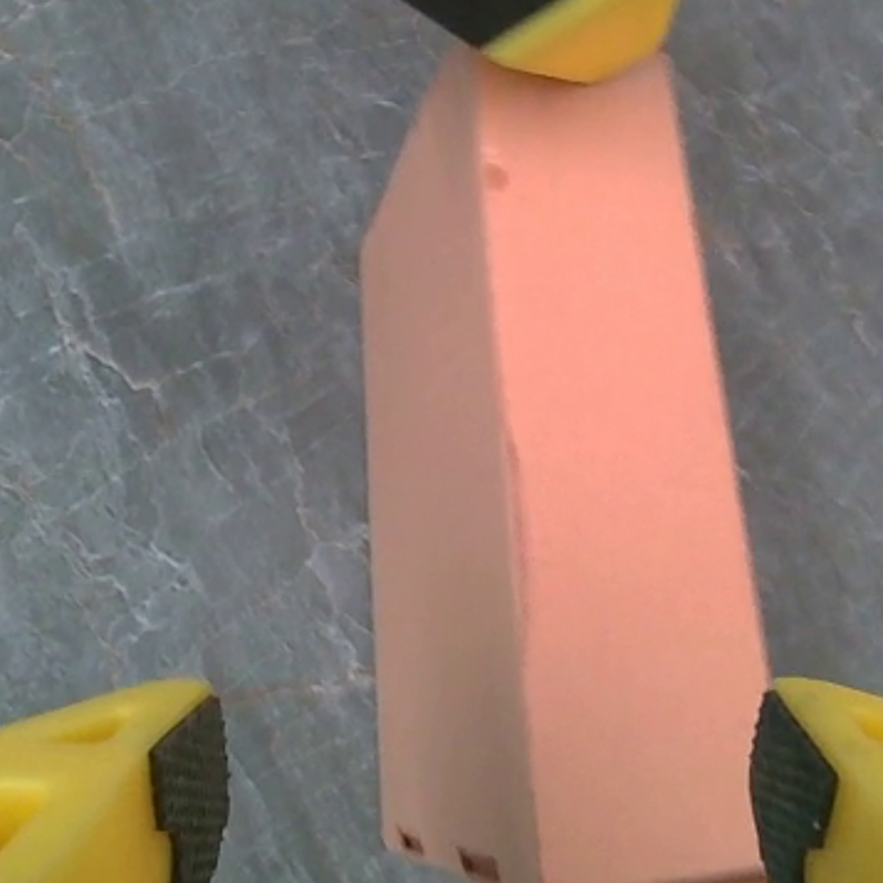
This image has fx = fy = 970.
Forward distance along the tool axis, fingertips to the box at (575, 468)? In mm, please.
about 59 mm
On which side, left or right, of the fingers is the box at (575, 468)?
right
